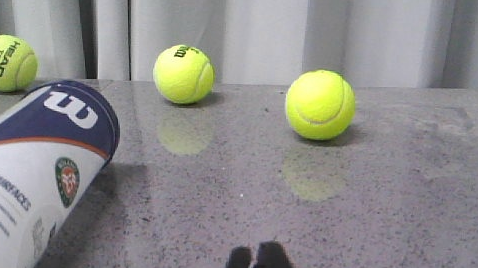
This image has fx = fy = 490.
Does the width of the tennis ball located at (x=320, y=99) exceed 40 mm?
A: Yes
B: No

A: Yes

